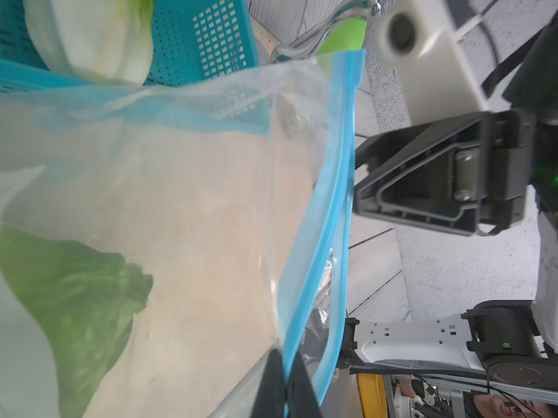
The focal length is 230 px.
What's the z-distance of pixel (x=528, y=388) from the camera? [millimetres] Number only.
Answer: 332
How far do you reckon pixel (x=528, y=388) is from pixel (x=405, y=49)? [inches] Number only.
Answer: 18.9
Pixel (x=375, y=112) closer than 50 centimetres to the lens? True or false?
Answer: false
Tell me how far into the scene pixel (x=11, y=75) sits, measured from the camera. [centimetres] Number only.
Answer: 18.8
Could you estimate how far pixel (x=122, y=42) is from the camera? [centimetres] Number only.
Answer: 25.1
